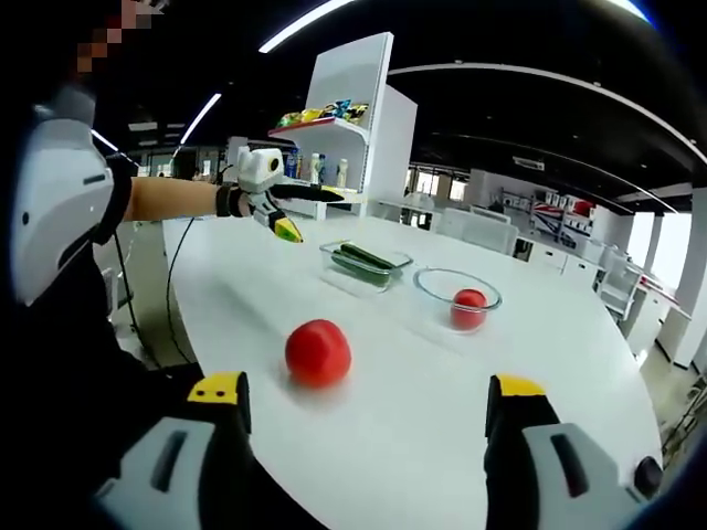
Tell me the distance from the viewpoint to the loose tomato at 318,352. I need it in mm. 219 mm
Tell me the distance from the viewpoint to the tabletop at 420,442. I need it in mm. 178 mm
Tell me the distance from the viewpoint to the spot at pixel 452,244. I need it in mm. 1041 mm
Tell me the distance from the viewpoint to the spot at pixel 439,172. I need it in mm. 6284 mm
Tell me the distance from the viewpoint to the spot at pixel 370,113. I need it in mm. 1196 mm
